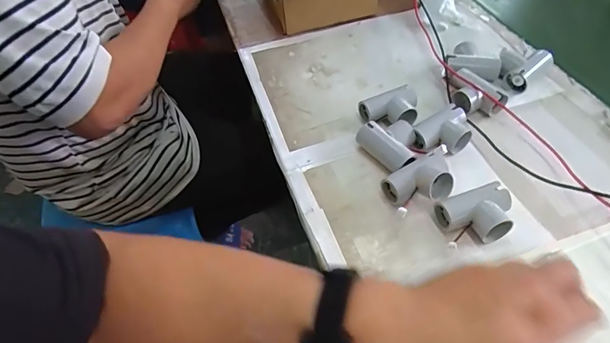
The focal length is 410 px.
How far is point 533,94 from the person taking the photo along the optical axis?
0.579 metres

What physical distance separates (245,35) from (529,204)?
53.3 centimetres

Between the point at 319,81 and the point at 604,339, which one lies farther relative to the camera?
the point at 319,81

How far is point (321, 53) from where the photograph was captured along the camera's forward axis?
664 mm

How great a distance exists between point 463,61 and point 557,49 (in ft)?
3.074

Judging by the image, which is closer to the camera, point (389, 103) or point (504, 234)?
point (504, 234)

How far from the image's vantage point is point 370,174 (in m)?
0.494

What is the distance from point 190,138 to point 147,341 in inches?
20.34

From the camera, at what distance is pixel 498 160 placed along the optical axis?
1.574 ft

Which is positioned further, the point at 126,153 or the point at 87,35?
the point at 126,153

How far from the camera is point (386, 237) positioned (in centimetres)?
43.7

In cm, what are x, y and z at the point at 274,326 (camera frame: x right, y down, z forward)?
(-2.0, 10.0, 26.3)

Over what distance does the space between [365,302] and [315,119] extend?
33.8cm

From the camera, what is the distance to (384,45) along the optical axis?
657 mm

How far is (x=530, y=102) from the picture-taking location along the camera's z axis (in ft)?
1.864

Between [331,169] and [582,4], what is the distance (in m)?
1.155

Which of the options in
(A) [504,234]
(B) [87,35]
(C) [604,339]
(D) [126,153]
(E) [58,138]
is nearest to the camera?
(C) [604,339]

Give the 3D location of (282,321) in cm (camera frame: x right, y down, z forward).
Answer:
(-1.4, 9.6, 26.0)

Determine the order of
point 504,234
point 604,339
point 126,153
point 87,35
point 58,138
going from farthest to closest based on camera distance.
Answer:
point 126,153
point 58,138
point 87,35
point 504,234
point 604,339

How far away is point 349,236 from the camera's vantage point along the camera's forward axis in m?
0.443

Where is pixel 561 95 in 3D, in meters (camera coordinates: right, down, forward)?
(0.362, -0.107, 0.572)

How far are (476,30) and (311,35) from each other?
291 mm

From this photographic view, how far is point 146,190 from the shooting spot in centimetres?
72.8
